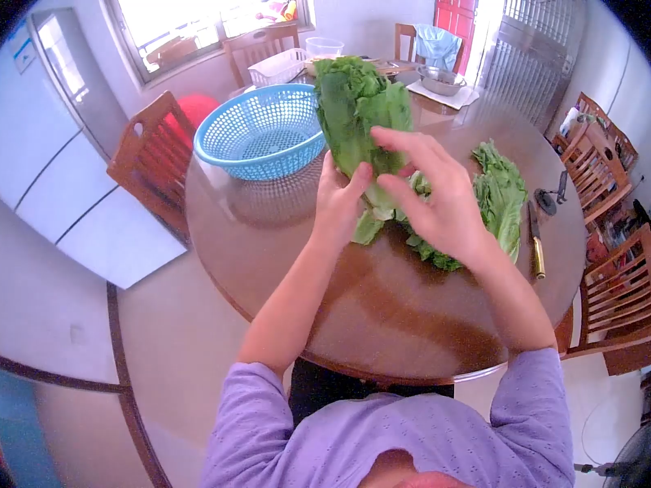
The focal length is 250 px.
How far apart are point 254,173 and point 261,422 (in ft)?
1.374

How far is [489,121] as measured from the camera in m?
2.025

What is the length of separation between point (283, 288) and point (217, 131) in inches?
17.85

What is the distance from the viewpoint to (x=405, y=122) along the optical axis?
258 millimetres

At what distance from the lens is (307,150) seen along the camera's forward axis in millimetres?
453

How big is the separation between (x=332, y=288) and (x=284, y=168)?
24.8 centimetres

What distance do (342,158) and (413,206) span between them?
118 mm

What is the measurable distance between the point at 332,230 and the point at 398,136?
0.476ft

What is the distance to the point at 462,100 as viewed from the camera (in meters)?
0.681

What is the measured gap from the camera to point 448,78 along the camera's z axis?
2.289 ft

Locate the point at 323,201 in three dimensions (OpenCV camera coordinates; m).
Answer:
(-0.002, -0.052, 0.303)

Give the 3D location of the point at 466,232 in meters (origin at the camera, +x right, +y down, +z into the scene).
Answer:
(0.125, -0.012, 0.196)

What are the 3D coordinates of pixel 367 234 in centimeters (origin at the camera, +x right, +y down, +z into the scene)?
(7.2, -1.7, 42.6)

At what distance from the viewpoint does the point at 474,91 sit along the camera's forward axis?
72.5 cm

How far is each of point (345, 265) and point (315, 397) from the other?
12.90 inches

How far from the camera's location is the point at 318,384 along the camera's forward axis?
0.507 metres

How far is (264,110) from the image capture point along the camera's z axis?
0.587 m

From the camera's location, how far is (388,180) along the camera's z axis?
0.717 ft
